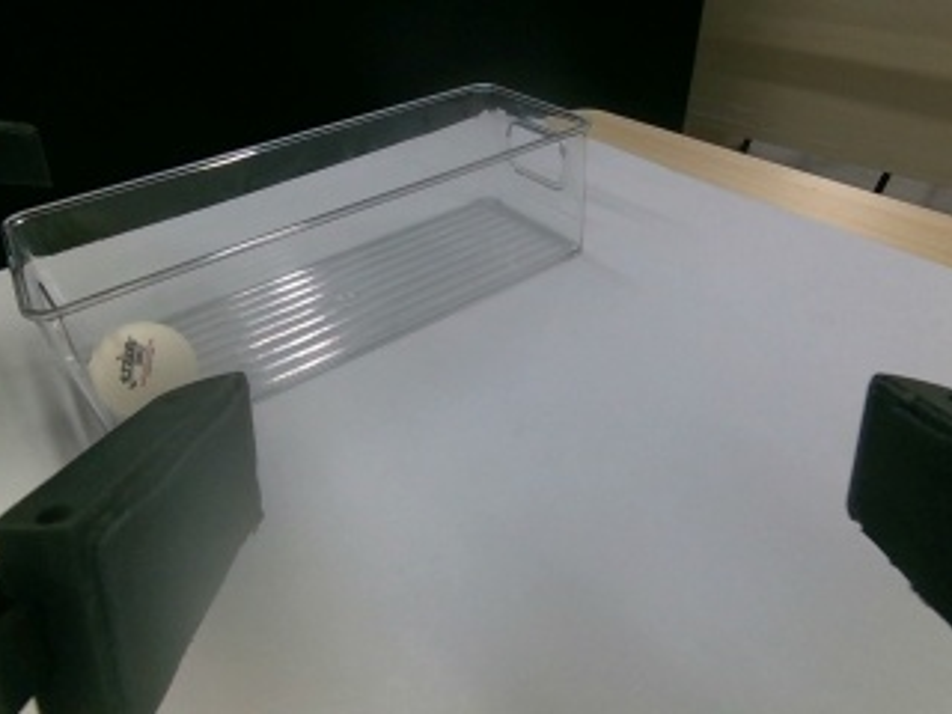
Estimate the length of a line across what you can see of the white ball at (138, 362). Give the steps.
Real span ≈ 3.5 cm
Endpoints: (96, 386), (182, 339)
Apparent span = sqrt((182 - 96)^2 + (386 - 339)^2) = 98 px
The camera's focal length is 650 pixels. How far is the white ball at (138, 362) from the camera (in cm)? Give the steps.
Distance from the camera = focal length * real span / apparent span = 650 * 3.5 / 98 = 23.2 cm
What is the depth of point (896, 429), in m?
0.080
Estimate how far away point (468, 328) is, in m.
0.317
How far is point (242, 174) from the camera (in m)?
0.324
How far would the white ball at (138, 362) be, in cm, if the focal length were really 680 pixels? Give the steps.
Distance from the camera = focal length * real span / apparent span = 680 * 3.5 / 98 = 24.3 cm
